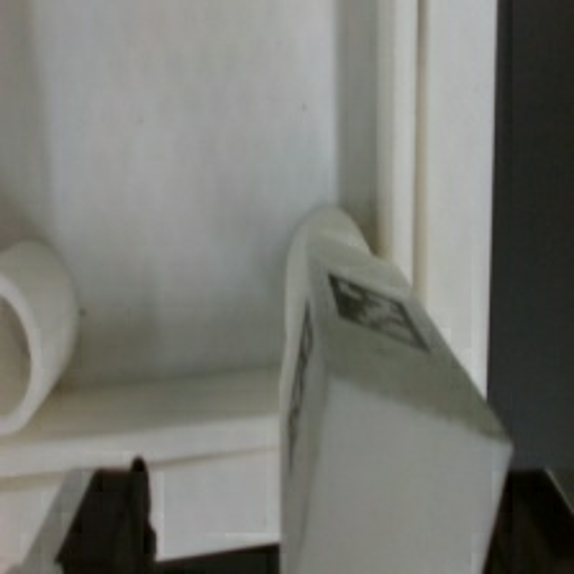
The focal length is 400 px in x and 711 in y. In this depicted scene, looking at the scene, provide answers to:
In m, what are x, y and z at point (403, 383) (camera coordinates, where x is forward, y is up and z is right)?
(0.070, -0.010, 0.019)

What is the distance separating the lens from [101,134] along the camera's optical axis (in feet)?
0.492

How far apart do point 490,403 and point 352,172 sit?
0.080m

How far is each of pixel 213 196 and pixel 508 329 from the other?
0.120 m

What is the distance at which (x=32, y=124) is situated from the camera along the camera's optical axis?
0.149 metres

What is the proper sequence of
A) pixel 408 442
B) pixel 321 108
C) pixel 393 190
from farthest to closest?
pixel 321 108, pixel 393 190, pixel 408 442

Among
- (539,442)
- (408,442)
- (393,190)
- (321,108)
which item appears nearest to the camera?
(408,442)

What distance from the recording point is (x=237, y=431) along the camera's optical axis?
14.0 centimetres

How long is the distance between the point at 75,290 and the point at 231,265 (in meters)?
0.061

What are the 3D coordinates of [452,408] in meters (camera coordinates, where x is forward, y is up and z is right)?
(0.068, -0.012, 0.027)

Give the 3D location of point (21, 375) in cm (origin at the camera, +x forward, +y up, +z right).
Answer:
(14.6, -1.9, -9.7)

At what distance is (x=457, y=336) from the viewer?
13.4 centimetres

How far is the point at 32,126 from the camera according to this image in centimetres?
14.9

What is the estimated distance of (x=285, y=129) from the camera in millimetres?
150

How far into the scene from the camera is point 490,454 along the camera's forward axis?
65 mm

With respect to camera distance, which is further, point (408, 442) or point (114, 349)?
point (114, 349)

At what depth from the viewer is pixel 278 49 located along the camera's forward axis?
0.146 metres

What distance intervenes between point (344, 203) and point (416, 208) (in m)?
0.032

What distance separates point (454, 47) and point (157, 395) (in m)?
0.123

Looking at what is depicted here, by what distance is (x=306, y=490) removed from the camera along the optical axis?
0.068 m

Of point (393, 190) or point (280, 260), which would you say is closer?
point (393, 190)

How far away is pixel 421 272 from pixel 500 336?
55mm

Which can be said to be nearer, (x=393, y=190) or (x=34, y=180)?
(x=393, y=190)
